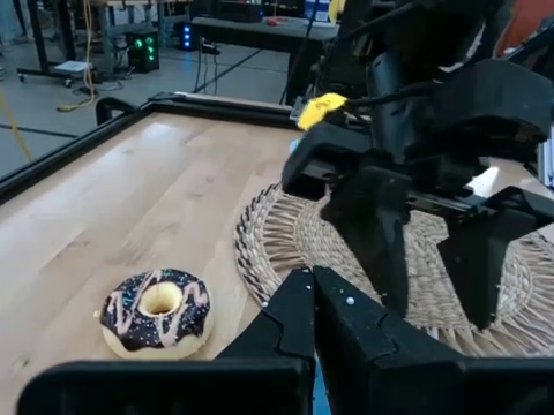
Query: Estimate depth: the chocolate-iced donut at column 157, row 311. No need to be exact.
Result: Close to 27 cm.
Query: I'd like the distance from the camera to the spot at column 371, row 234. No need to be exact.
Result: Around 21 cm.
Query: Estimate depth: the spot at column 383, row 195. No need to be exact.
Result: 20 cm from the camera.
